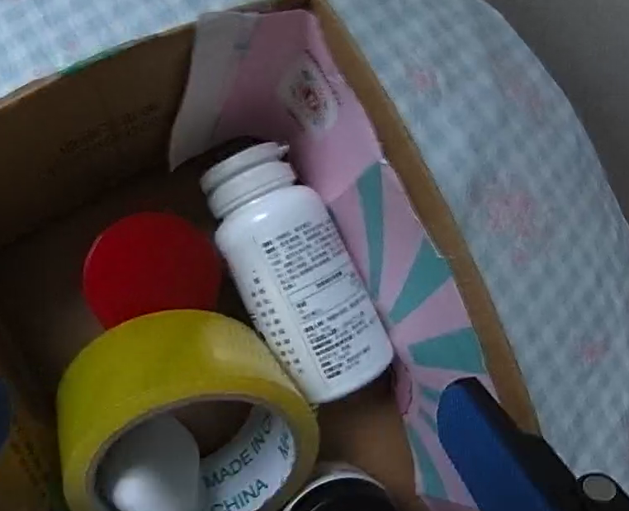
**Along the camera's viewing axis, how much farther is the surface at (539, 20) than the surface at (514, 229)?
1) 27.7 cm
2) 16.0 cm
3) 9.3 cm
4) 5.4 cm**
2

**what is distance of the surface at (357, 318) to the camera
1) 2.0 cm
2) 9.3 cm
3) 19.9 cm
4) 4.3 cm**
3

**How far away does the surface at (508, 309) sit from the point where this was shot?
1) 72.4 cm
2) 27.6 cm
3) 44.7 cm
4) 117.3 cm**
2

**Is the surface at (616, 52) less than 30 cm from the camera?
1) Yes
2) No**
2

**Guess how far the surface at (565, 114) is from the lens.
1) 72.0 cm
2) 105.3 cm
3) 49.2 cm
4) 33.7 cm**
4

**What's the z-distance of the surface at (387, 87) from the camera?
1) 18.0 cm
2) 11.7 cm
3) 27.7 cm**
3

